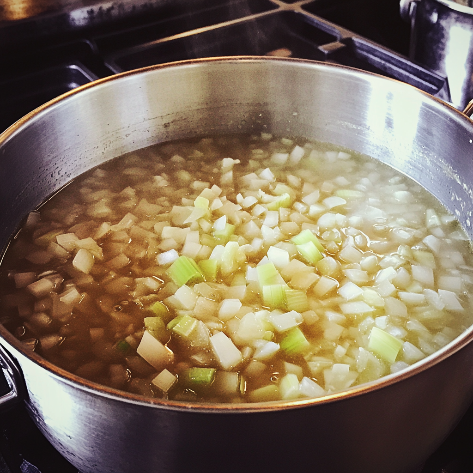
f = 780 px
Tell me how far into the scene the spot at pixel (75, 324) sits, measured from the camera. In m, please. 0.40 meters.
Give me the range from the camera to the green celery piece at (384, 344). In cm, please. 37 centimeters.
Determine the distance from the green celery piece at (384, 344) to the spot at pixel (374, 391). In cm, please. 9 centimeters.
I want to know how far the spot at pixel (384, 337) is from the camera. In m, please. 0.38 meters.
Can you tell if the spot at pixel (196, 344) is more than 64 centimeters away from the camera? No.
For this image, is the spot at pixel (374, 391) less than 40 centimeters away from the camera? Yes.
